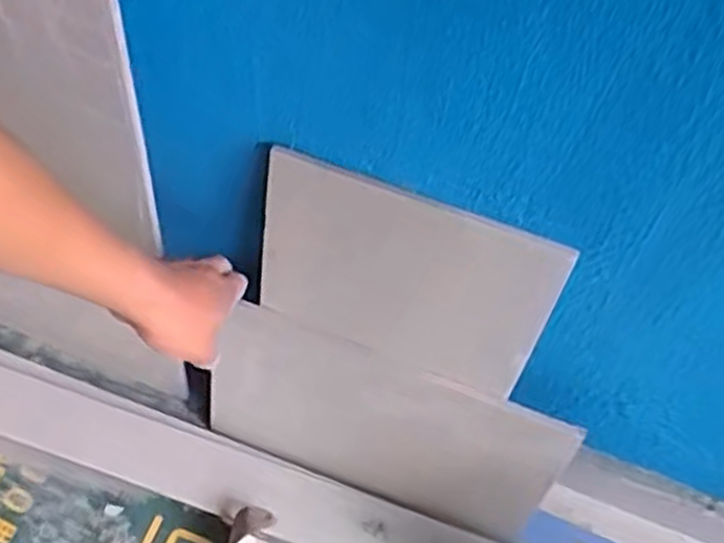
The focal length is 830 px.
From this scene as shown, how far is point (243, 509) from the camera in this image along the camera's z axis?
2.776ft

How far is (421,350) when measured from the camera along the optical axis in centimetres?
72.3

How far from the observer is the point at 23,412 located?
907mm

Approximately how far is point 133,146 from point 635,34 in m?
0.354

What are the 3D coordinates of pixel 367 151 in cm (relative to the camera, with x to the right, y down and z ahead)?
(0.4, -8.6, 60.1)

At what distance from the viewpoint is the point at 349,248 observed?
677 mm

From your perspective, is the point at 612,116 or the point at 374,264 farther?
the point at 374,264

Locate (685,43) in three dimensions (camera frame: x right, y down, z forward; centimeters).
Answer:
(16.7, -11.8, 43.7)

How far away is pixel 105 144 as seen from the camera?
61.9 centimetres

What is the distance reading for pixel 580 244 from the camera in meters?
0.591

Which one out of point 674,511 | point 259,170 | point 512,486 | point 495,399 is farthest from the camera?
point 674,511

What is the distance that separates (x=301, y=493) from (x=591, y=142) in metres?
0.526

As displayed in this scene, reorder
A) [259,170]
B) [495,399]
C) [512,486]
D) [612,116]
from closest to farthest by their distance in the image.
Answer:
1. [612,116]
2. [259,170]
3. [495,399]
4. [512,486]

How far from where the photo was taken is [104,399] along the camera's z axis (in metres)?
0.925

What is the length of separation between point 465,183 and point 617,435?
1.134 feet

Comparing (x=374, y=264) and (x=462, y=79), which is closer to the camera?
(x=462, y=79)

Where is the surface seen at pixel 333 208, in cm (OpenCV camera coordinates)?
(-2.2, -4.9, 64.8)

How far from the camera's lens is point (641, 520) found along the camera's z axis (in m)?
0.933

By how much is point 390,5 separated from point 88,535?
654 millimetres

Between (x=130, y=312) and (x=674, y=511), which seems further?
(x=674, y=511)

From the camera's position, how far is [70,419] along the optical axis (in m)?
0.908

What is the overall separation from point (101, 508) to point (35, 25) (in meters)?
0.551

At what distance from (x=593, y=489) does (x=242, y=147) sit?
0.561m
